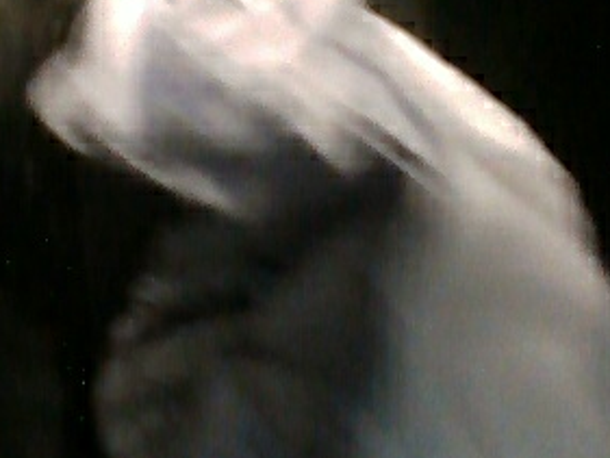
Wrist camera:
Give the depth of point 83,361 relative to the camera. 17.6 centimetres
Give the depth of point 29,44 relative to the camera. 14.7 centimetres
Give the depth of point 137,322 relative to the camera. 17.1 centimetres
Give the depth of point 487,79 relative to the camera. 18.0 centimetres
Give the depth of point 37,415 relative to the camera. 15.3 centimetres
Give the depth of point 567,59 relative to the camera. 18.0 centimetres
